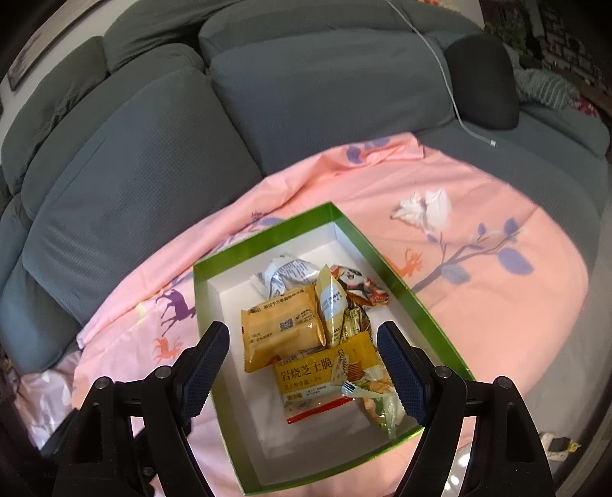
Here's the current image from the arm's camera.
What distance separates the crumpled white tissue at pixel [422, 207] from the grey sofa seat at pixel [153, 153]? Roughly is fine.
0.48m
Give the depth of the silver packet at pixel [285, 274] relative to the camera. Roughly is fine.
0.27m
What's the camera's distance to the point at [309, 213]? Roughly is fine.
0.30m
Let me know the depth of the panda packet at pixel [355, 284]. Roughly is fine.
0.23m
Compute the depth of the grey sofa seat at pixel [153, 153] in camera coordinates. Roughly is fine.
0.34m
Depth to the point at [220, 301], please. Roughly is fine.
0.32m
